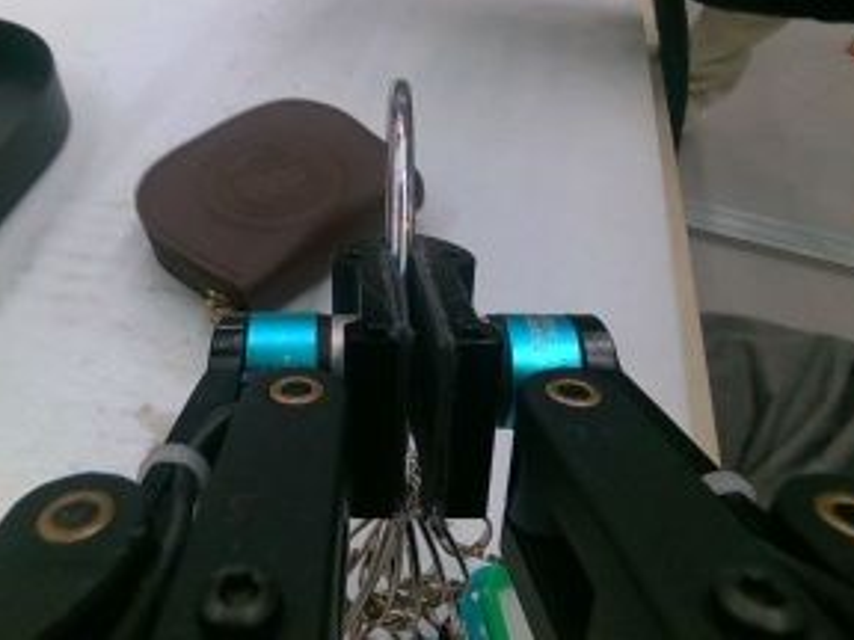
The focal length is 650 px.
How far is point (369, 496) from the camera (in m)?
0.087
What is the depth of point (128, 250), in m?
0.274
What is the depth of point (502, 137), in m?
0.334
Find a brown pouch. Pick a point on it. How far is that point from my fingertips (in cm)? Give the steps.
Where the fingertips would meet: at (396, 326), depth ~ 11.4 cm
Brown pouch: at (259, 197), depth ~ 25.7 cm
Forward = object depth - fingertip depth = 25.7 - 11.4 = 14.3 cm
Right of the fingertips ~ -4.2 cm
Down from the fingertips ~ -4.2 cm
Total distance = sqrt(forward**2 + right**2 + down**2) = sqrt(14.3**2 + (-4.2)**2 + (-4.2)**2) = 15.5 cm
